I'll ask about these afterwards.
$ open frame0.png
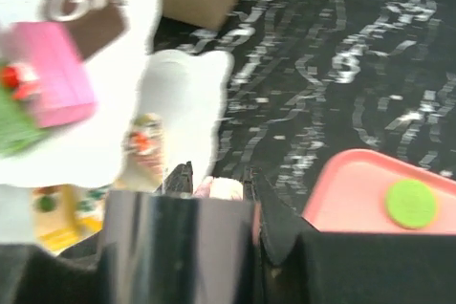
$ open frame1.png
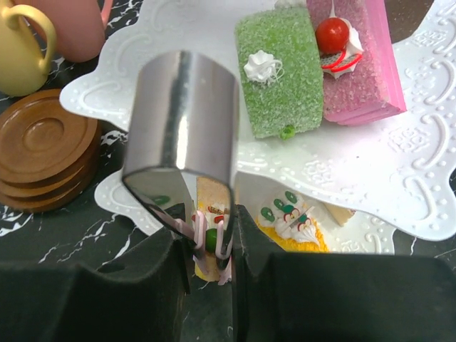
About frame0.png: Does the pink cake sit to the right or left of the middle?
Left.

